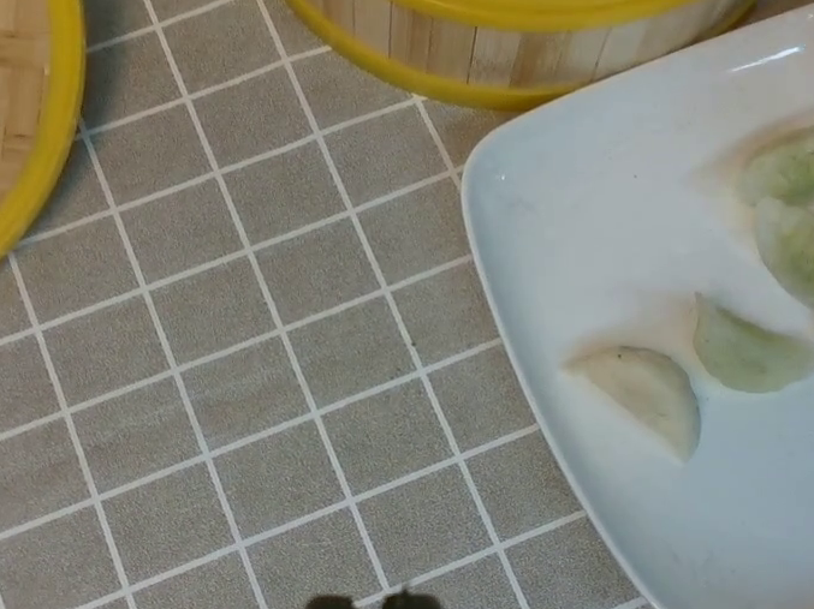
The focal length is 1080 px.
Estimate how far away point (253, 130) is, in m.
0.48
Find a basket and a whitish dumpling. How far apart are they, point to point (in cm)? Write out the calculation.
Basket: at (491, 33), depth ≈ 42.8 cm
Whitish dumpling: at (640, 377), depth ≈ 42.6 cm
Difference in the image plane ≈ 14.8 cm
Depth difference = 42.8 − 42.6 = 0.2 cm
Distance = √(difference in the image plane² + depth difference²) = √(14.8² + 0.2²) = 14.8 cm
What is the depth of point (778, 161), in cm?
43.8
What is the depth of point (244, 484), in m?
0.44
